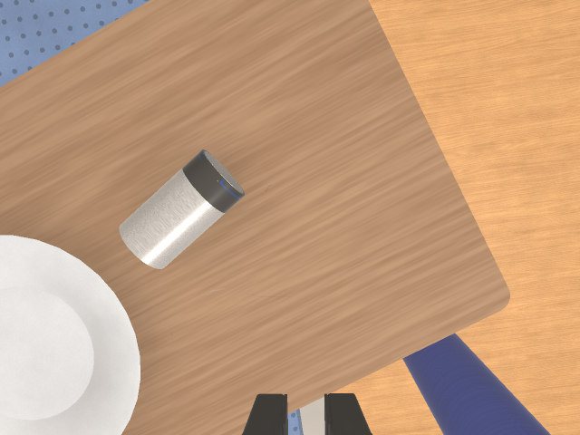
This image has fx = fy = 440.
sideways move needed to align with pixel (424, 251)? Give it in inches. Just the number. Positive means right.
Answer:
2.8
left/right distance from the fingertips to the plate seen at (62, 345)
Give it in inches. Just the number. Positive means right.
Answer:
-5.7
hand lined up w/ pixel (333, 298) to within 1.4 in?
Answer:
Yes
Which direction, left or right, aligns the end effector with pixel (275, 338)?
Answer:
left
How far would the fingers have to move in a straight line to touch the battery? Give it in inches. Just the number.
Answer:
4.8
